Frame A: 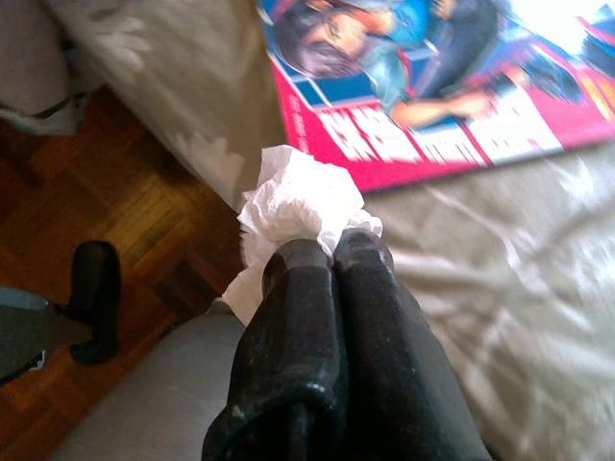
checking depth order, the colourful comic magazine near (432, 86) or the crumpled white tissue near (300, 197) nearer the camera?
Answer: Pretty sure it's the crumpled white tissue.
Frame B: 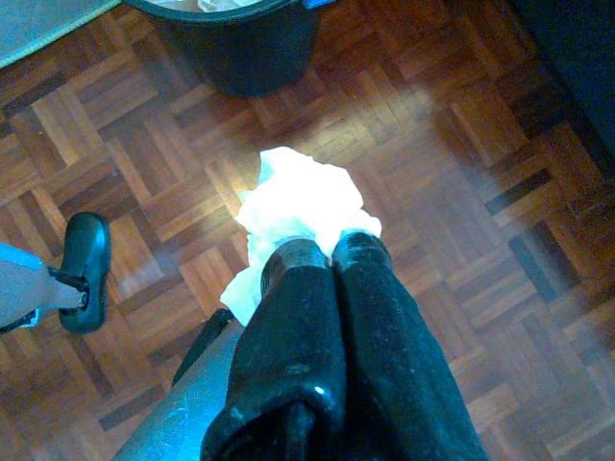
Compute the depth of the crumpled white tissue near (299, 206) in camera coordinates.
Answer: I'd estimate 9.6 centimetres.
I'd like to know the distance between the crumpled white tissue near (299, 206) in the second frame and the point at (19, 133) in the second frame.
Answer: Roughly 78.2 centimetres in a straight line.
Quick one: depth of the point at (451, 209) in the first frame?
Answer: The camera is 22.9 centimetres from the point at (451, 209) in the first frame.
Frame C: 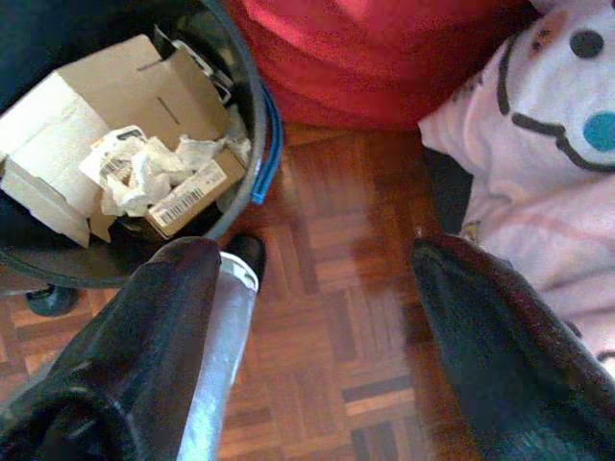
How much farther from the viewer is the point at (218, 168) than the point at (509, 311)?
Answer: Roughly 36.9 centimetres.
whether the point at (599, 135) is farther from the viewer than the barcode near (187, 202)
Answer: No.
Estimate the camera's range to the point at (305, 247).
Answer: I'd estimate 63.6 centimetres.
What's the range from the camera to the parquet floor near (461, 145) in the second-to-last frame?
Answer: Somewhere near 66.4 centimetres.
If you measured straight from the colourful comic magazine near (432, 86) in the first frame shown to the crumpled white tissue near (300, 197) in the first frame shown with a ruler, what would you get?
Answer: The distance is about 15.6 centimetres.
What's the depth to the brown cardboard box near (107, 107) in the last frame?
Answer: 44.2 centimetres from the camera.
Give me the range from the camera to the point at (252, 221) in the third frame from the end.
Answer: Looks like 11.0 centimetres.
